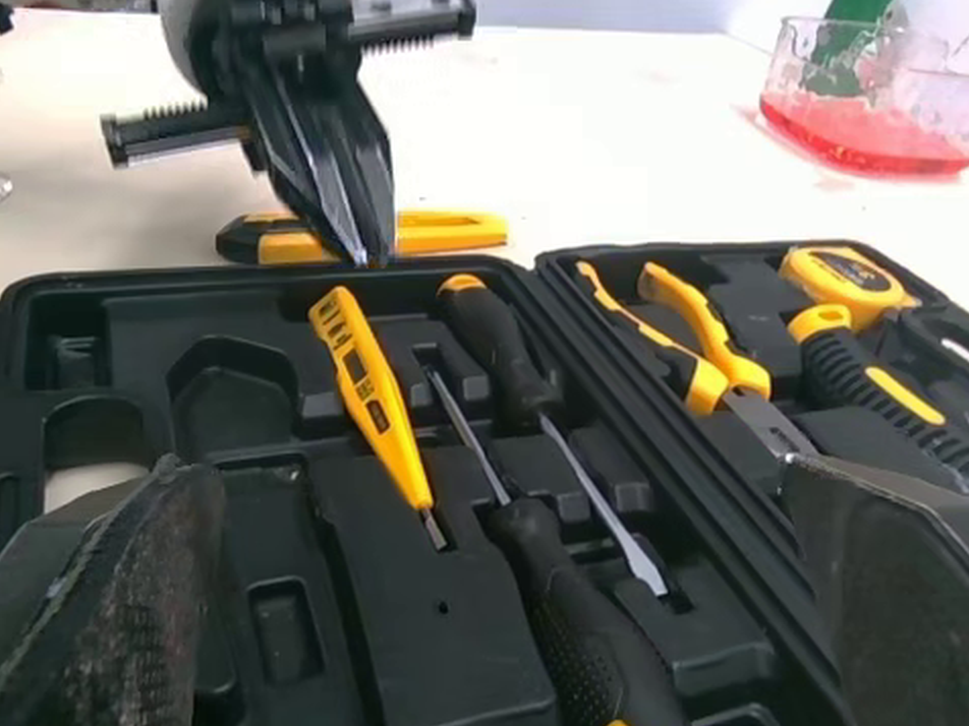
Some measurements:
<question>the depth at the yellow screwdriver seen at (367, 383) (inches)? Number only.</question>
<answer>10.0</answer>
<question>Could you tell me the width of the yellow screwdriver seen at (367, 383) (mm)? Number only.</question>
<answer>15</answer>
